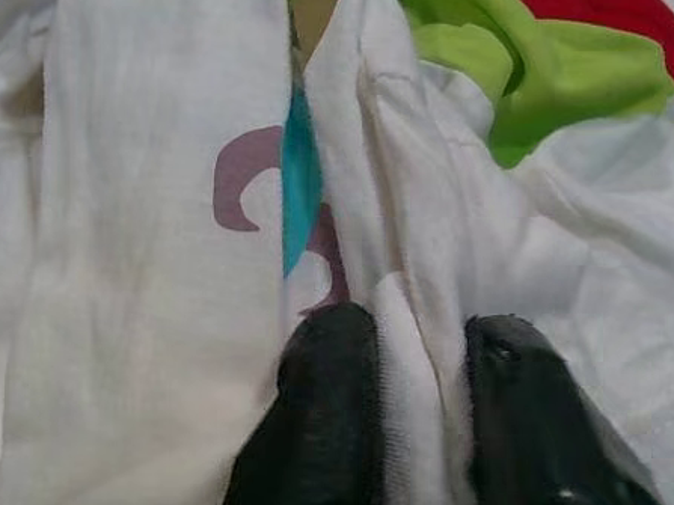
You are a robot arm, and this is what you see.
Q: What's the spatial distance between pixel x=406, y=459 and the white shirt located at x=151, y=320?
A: 55 mm
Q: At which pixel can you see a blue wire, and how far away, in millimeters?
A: Not in view
